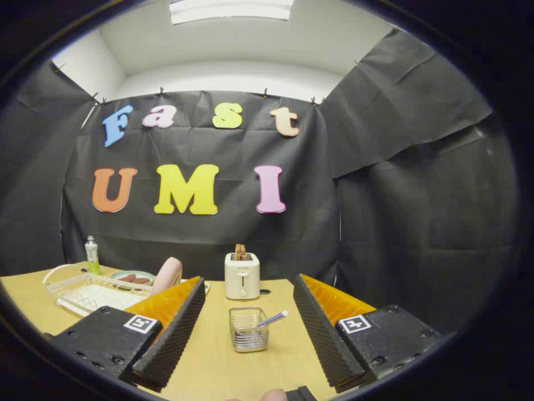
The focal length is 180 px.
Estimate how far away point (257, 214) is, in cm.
96.3
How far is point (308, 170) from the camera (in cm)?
103.3
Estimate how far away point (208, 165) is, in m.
0.952
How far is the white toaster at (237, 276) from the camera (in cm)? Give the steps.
True size ≈ 11.6 cm
Edge pixels: (224, 276), (259, 276)
Size in the image = 259 − 224 = 35 px
Depth = focal length × true size ÷ size in the image = 180 × 11.6 ÷ 35 = 59.7 cm
